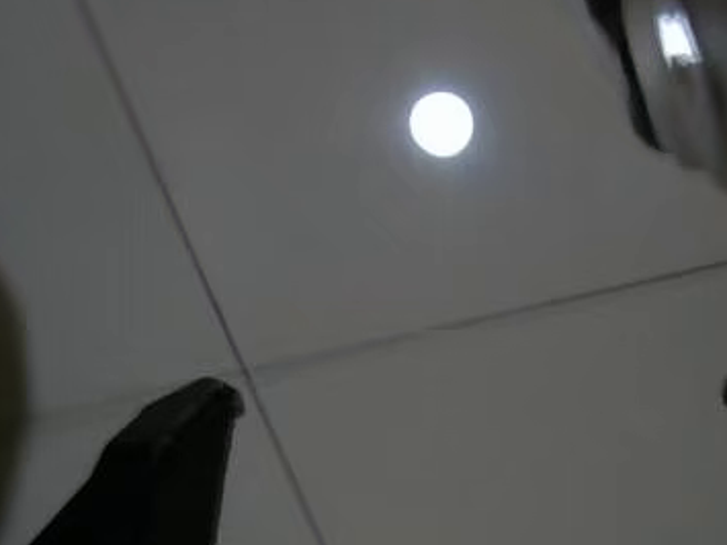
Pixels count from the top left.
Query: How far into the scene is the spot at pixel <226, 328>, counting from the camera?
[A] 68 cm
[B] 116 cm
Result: A
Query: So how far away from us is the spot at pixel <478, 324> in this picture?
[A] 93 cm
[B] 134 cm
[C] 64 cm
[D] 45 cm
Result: C
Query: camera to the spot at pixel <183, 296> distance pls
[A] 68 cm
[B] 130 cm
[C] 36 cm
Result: A
